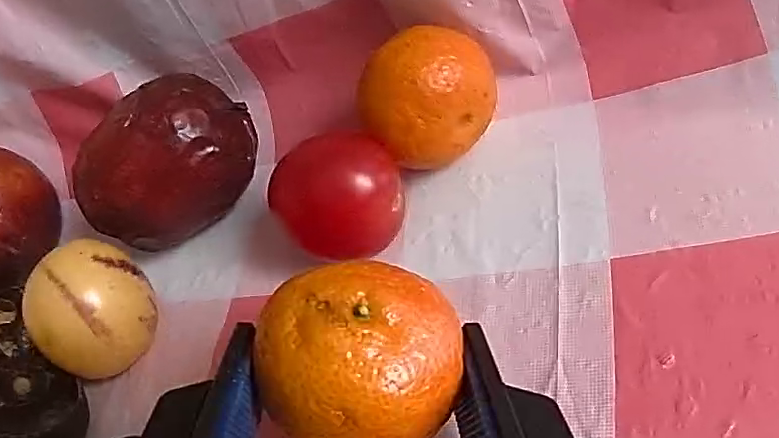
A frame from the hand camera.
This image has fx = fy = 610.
Prompt: Set the gripper width for the red tomato: how wide is it in cm? Leave out the unit.
Response: 3.4

Prompt: Which is closer to the camera if you compare the red tomato and the large mandarin?
Response: large mandarin

Prompt: How far are the large mandarin @ (359, 361) and the red tomato @ (337, 191) from each other in cm? Leave out the unit.
Response: 6.8

